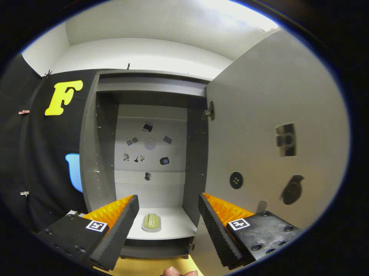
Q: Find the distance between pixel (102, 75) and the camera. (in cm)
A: 30.0 centimeters.
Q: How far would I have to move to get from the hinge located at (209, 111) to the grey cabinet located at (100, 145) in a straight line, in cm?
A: 38.0 centimeters.
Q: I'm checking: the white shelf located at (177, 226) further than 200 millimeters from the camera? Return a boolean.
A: True
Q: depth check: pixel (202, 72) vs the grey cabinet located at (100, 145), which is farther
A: Pixel (202, 72).
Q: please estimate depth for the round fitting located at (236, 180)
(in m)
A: 0.233 meters.
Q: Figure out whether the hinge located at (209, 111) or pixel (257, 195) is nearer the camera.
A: Pixel (257, 195).
